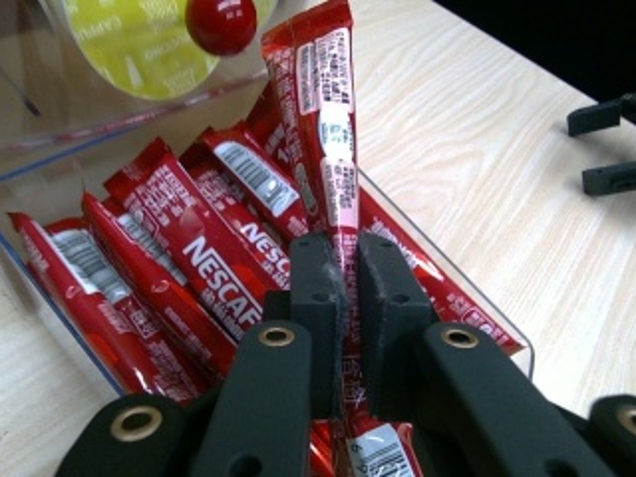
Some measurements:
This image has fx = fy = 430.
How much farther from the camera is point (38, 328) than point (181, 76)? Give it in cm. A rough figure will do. around 5 cm
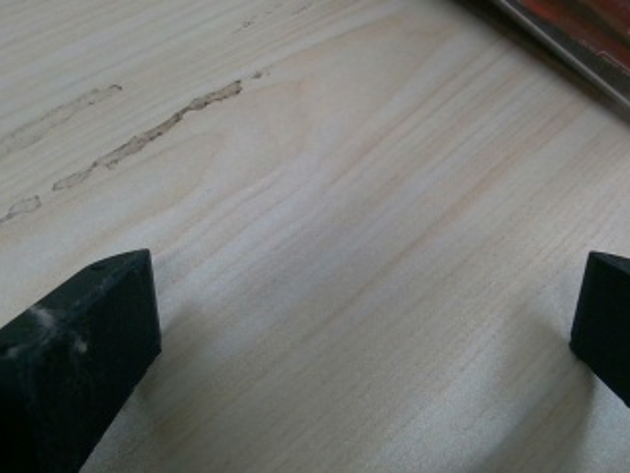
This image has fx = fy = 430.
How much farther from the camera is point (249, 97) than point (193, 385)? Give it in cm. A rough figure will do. around 4 cm
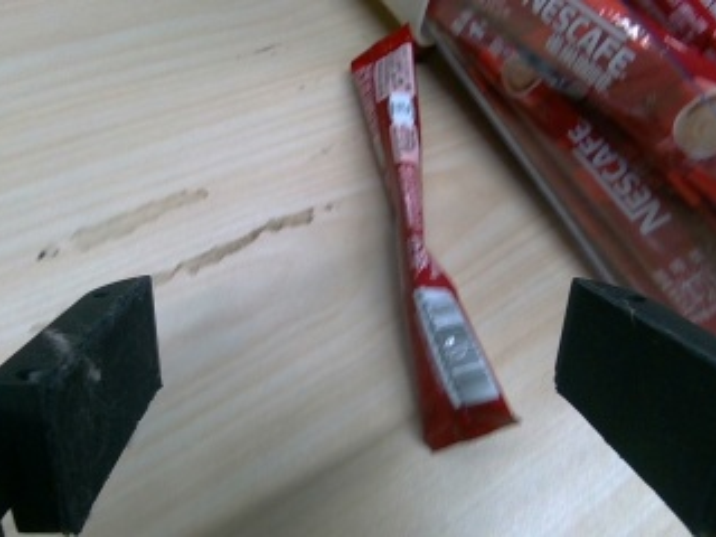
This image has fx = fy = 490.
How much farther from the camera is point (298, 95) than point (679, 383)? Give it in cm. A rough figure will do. around 12 cm
